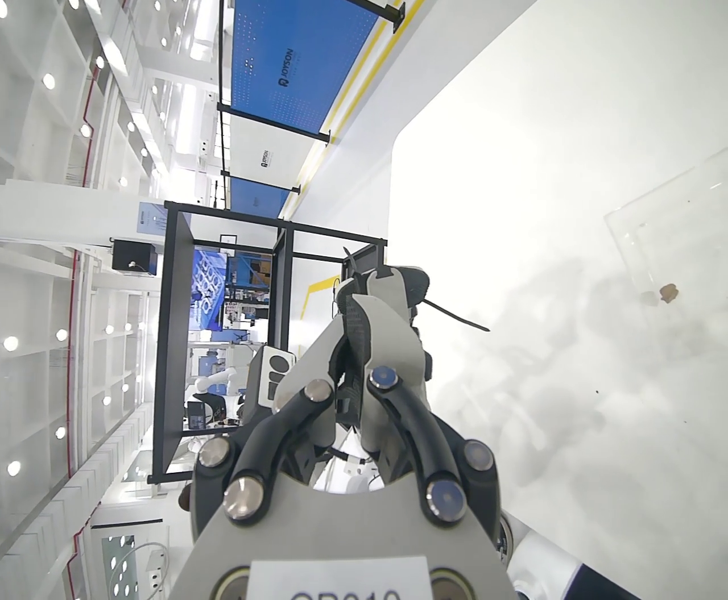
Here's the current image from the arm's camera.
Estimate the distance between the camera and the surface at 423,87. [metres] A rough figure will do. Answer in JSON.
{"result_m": 1.6}

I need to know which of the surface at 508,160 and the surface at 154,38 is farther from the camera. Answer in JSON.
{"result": "surface at 154,38"}

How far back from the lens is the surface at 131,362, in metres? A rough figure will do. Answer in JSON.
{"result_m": 4.8}

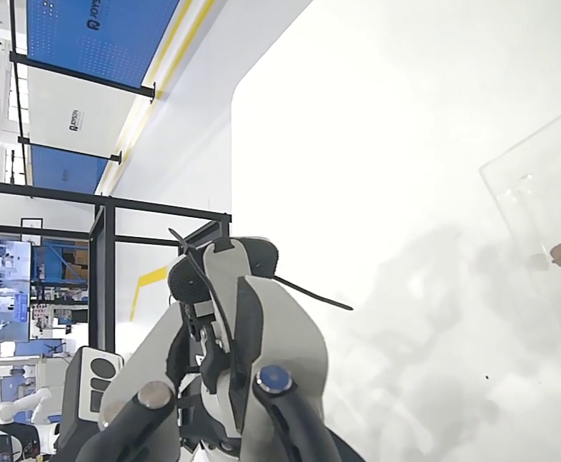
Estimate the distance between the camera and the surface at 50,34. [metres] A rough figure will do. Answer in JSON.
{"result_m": 2.6}

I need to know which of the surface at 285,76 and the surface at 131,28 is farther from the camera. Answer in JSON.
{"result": "surface at 131,28"}

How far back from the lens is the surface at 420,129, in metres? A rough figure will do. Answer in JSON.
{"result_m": 0.3}

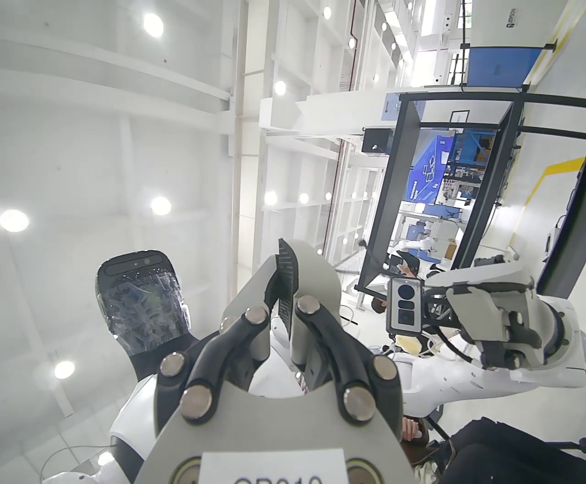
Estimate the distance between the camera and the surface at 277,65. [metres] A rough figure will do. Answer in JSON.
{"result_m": 2.8}

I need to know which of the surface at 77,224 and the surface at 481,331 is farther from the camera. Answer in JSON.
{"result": "surface at 77,224"}

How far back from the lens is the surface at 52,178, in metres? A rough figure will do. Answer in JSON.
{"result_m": 1.8}

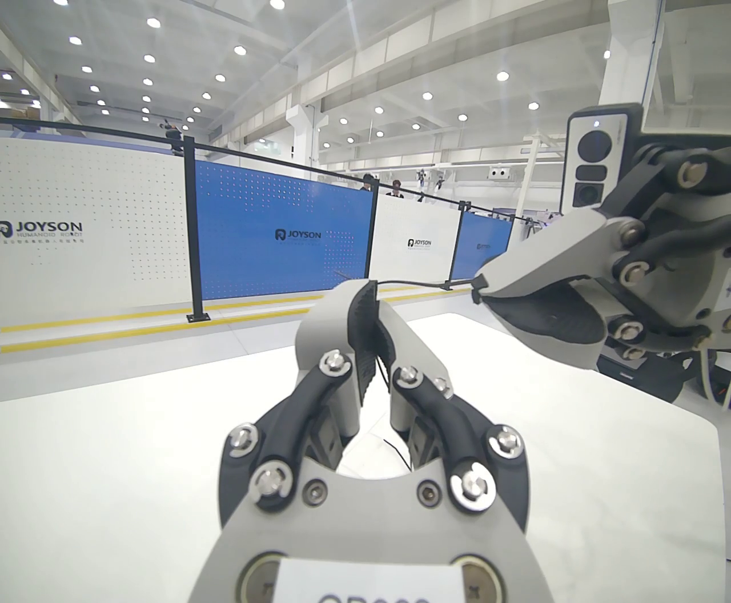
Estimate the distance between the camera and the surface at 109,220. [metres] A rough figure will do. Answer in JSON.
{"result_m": 1.4}

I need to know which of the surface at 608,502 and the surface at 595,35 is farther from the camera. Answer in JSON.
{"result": "surface at 595,35"}

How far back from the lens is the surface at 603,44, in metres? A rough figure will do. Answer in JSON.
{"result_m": 3.6}

